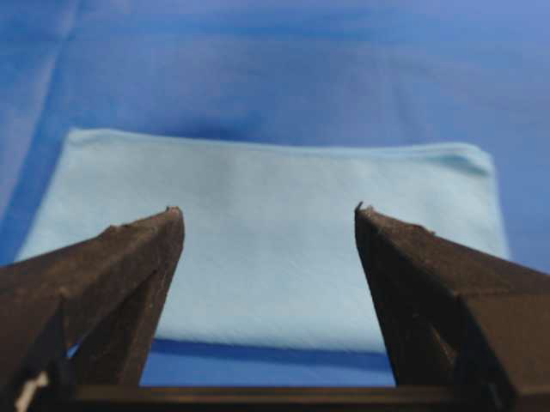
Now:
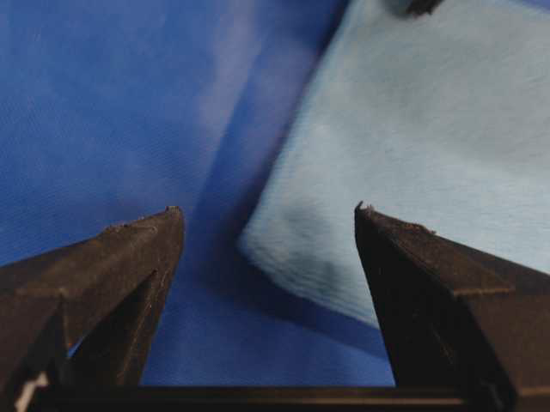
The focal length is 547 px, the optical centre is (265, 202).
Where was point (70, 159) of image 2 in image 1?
out of view
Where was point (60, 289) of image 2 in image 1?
on the gripper
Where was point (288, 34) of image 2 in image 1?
[24, 187]
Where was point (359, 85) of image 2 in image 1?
[66, 205]
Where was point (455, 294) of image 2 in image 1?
on the gripper
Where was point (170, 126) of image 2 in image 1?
out of view
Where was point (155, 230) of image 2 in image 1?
on the gripper
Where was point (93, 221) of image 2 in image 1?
out of view
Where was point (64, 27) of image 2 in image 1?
out of view
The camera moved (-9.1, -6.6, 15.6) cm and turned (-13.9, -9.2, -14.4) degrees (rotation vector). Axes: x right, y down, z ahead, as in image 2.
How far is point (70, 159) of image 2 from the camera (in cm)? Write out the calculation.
Match in image 1: out of view, so can't triangulate
Depth ≈ 18.9 cm
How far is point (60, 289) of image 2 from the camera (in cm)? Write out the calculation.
Match in image 1: it moves with the camera, so can't triangulate
Depth ≈ 8.2 cm
